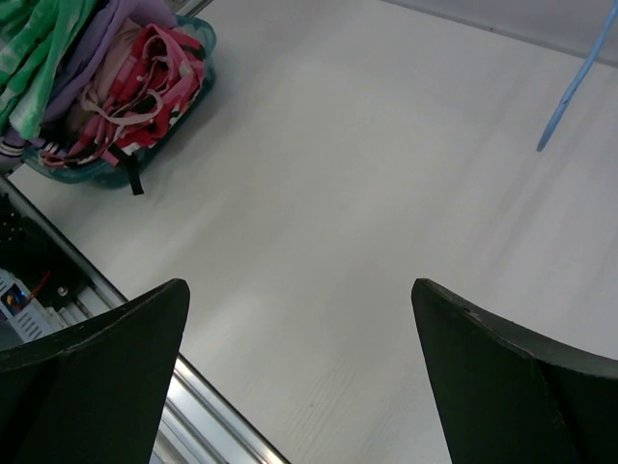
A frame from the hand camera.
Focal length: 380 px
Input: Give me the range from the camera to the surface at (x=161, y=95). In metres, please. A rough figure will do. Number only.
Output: 0.52
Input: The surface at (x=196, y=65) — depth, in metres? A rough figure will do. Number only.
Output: 0.54
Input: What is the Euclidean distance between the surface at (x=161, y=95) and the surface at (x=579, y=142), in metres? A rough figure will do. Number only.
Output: 0.57
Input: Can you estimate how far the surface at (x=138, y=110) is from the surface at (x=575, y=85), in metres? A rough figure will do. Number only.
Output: 0.63
